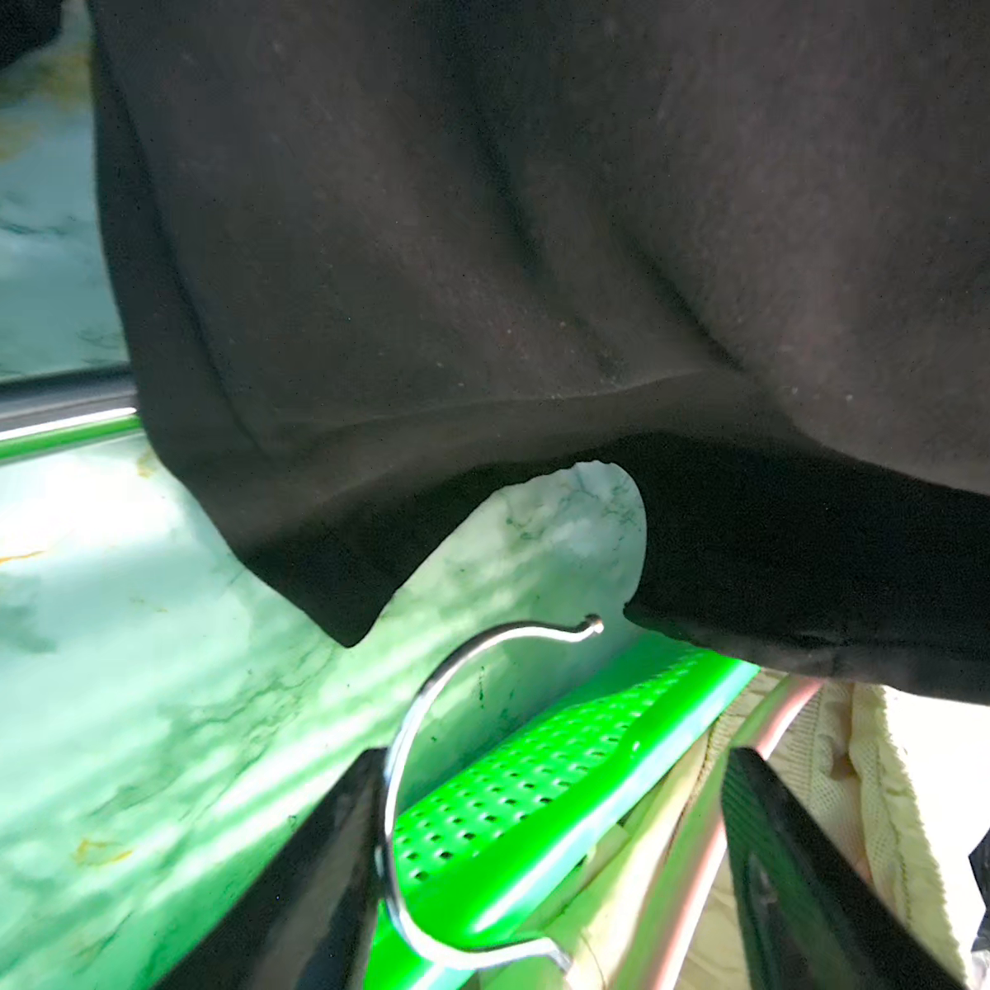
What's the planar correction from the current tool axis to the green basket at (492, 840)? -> Left 1 centimeter; down 3 centimeters
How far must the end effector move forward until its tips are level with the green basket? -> 1 centimeter
